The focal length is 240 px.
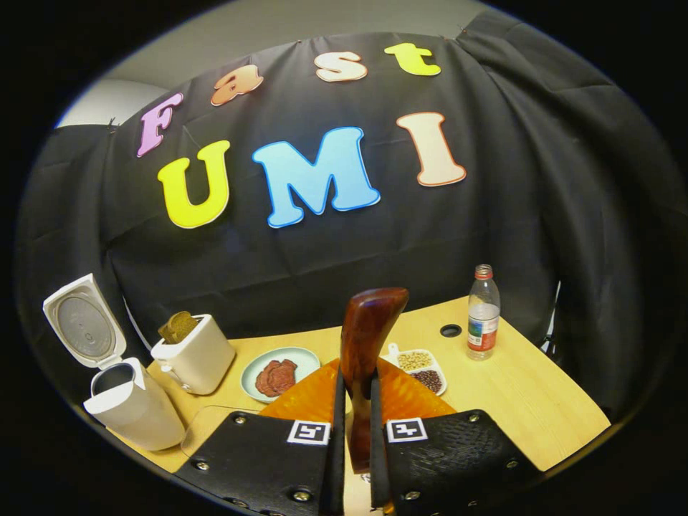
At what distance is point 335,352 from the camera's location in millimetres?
532

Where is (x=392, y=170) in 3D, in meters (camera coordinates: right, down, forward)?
(0.144, -0.301, 0.645)

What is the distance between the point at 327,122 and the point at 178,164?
57.1cm

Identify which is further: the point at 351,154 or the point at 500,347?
the point at 351,154

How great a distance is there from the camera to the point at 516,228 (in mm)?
590

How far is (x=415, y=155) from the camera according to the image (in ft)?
2.066

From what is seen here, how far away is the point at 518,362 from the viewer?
12.00 inches

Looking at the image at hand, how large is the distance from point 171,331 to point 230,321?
380 millimetres

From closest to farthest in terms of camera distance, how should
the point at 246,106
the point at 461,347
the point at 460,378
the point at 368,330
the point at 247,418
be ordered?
the point at 247,418 → the point at 368,330 → the point at 460,378 → the point at 461,347 → the point at 246,106

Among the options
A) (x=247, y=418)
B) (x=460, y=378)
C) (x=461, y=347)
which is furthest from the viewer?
(x=461, y=347)

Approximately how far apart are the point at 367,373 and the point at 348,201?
0.625m

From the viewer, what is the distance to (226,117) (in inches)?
23.72

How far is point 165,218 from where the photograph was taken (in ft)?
2.237

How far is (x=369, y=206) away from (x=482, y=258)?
43.4 centimetres

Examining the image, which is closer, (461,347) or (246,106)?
(461,347)

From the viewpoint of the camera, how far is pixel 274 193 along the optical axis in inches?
26.34

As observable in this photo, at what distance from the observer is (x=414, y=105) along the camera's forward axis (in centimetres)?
59.1

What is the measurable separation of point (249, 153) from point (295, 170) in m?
0.183

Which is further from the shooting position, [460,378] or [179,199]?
[179,199]

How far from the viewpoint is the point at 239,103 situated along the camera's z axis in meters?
0.592

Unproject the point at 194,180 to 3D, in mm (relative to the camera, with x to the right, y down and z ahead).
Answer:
(-537, -313, 654)

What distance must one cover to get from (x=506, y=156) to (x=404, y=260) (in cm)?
54.5

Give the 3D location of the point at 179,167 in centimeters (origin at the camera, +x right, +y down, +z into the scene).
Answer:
(-61.7, -38.3, 63.0)
